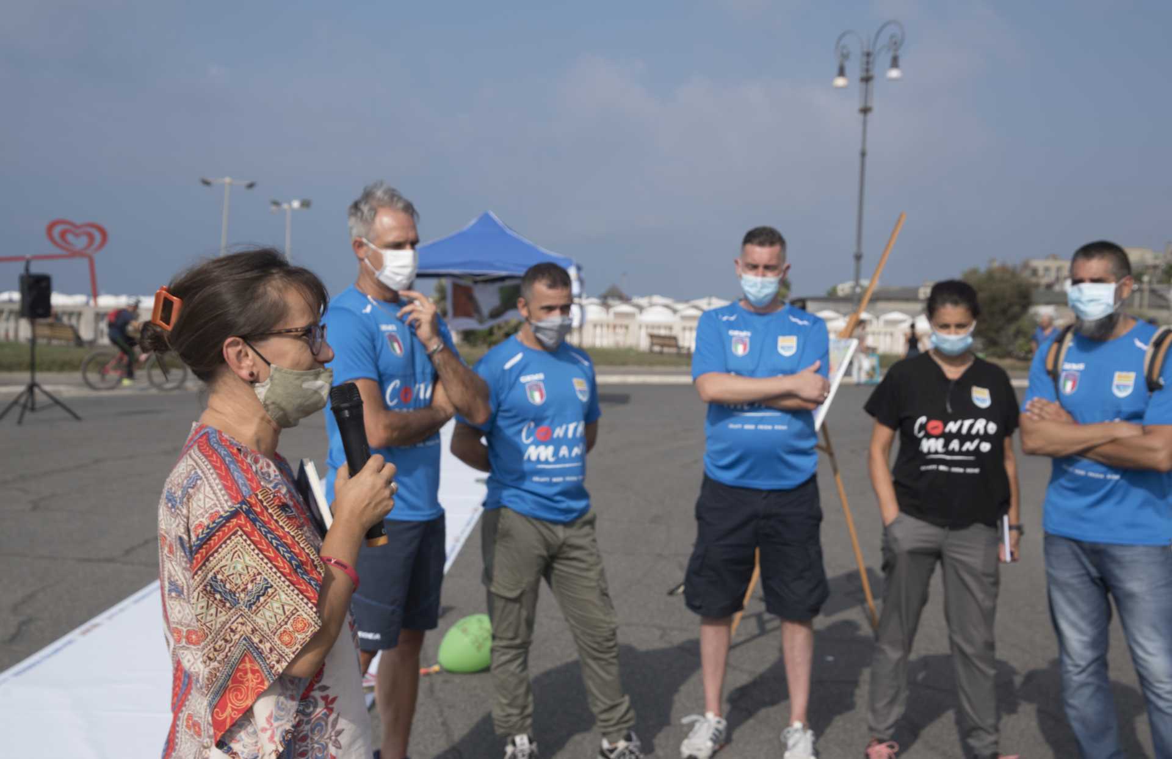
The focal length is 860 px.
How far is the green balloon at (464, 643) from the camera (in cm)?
465.2
